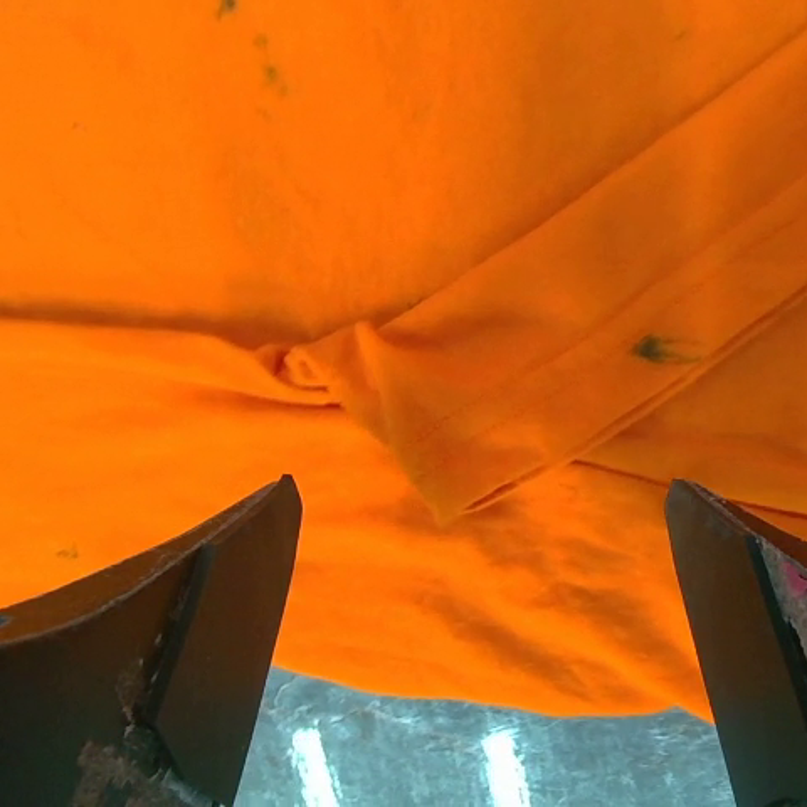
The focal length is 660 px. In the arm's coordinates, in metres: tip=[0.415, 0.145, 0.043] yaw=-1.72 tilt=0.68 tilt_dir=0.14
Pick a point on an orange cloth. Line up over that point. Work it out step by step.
Orange cloth: at (488, 269)
Where the gripper would land: (505, 463)
Error right in the picture ≈ -0.004 m
Error up in the picture ≈ 0.050 m
Picture right, in the arm's axes = (cos(yaw), sin(yaw)) = (cos(-1.72), sin(-1.72)) = (-0.149, -0.989)
Picture up, in the arm's axes = (-sin(yaw), cos(yaw)) = (0.989, -0.149)
Move = error right × picture right + error up × picture up = -0.004 × (-0.149, -0.989) + 0.050 × (0.989, -0.149) = (0.050, -0.003) m
New position = tip + move = (0.415, 0.145) + (0.050, -0.003) = (0.465, 0.142) m
Distance to move = √(0.050² + (-0.003)²) = 0.050 m
Lined up to begin with (within 0.02 m)? 0.050 ≥ 0.02, so no
